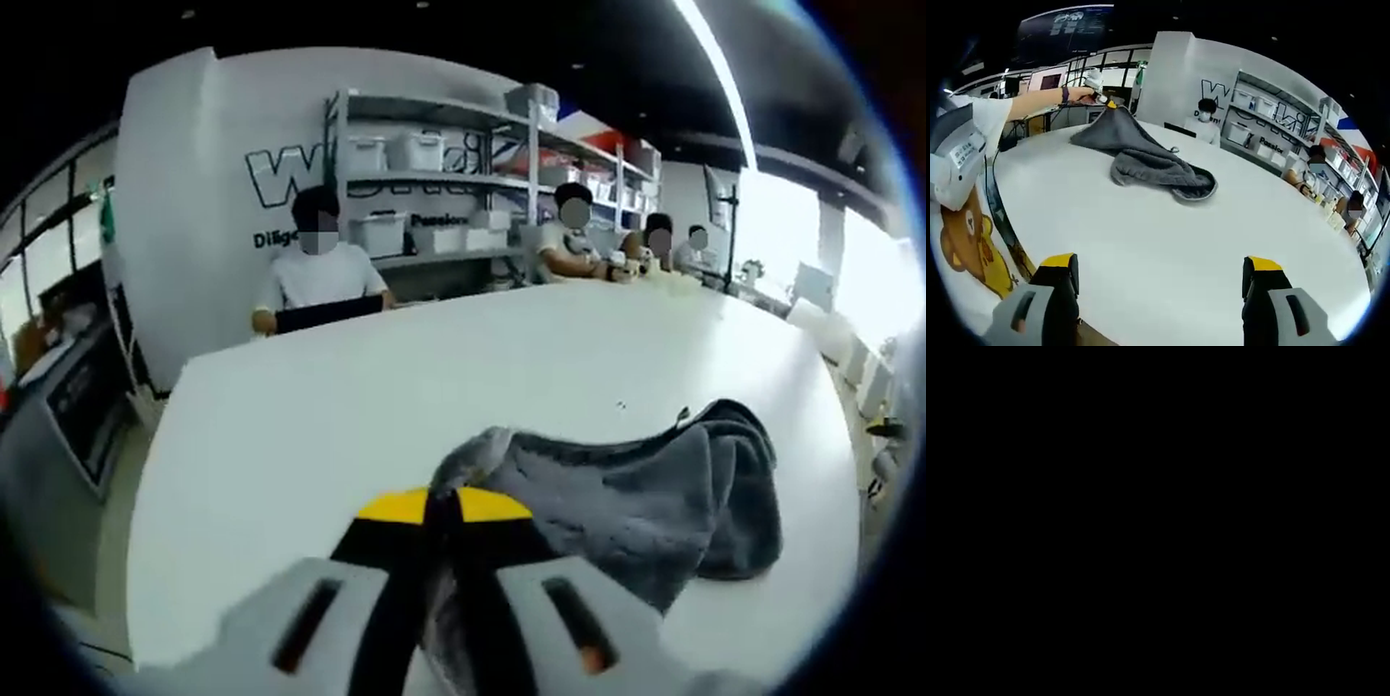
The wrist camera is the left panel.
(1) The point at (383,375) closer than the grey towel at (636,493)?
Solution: nope
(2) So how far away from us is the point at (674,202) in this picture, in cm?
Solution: about 380.6 centimeters
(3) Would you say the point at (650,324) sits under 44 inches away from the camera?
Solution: yep
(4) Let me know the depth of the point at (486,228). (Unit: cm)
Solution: about 221.0 centimeters
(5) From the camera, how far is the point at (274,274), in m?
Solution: about 1.170 meters
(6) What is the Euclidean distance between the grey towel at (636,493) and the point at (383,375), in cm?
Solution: about 42.1 centimeters
